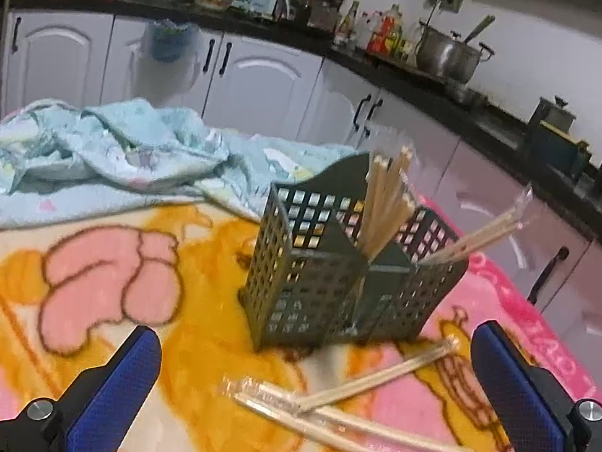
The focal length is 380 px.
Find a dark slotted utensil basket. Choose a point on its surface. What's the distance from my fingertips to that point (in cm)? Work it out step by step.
Where the fingertips would meet: at (309, 326), depth ≈ 13.1 cm
Dark slotted utensil basket: at (302, 296), depth ≈ 28.8 cm
Forward = object depth - fingertip depth = 28.8 - 13.1 = 15.7 cm
Right of the fingertips ≈ -0.6 cm
Down from the fingertips ≈ 1.8 cm
Total distance = sqrt(forward^2 + right^2 + down^2) = sqrt(15.7^2 + (-0.6)^2 + 1.8^2) = 15.8 cm
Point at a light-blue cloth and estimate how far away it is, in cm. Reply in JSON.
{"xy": [54, 161], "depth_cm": 36.6}
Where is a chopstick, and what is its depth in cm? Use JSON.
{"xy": [360, 385], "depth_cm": 30.2}
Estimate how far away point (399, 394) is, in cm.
31.2
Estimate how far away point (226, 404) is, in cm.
25.3
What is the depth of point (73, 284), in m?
0.288
